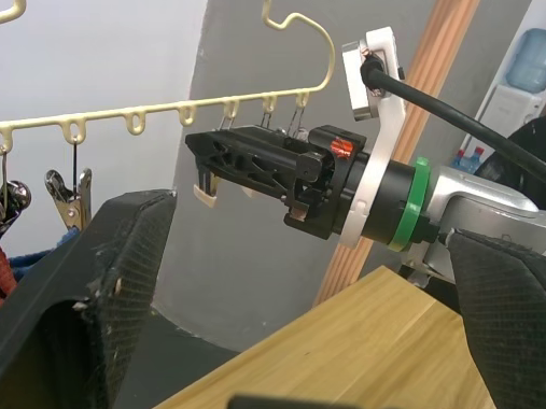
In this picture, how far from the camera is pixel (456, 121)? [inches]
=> ~7.7 in.
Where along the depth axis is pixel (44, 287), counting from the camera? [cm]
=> ~6.3 cm.
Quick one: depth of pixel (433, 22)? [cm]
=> ~44.8 cm.
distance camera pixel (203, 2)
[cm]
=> ~98.0 cm.
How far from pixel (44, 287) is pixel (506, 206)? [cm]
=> ~20.6 cm.
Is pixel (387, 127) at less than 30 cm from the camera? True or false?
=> True.
